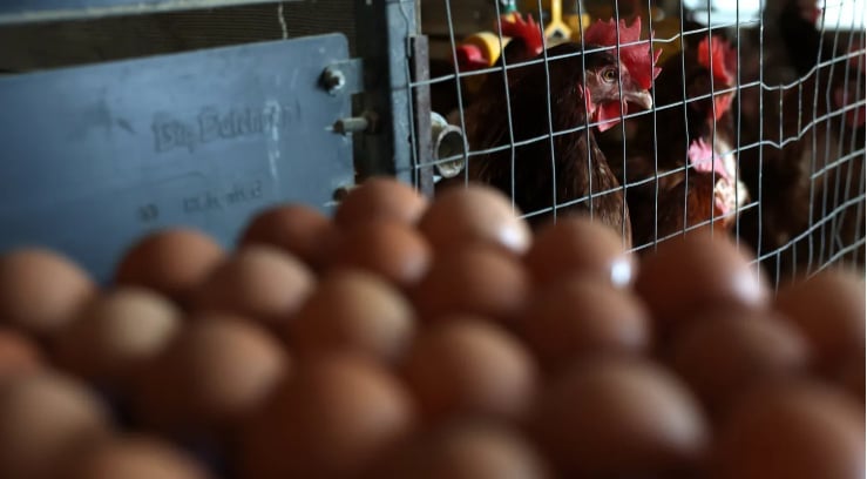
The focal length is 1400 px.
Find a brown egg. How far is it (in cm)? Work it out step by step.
Pixel: (210, 376)
Edges: (136, 411), (277, 343)
Apparent size = √((277 - 136)² + (411 - 343)²) = 157 px
True size ≈ 4.6 cm
Depth = focal length × true size / apparent size = 1400 × 4.6 / 157 = 41.0 cm
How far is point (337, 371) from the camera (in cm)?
40.1
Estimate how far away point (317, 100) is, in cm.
61.3
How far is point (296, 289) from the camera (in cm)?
45.3
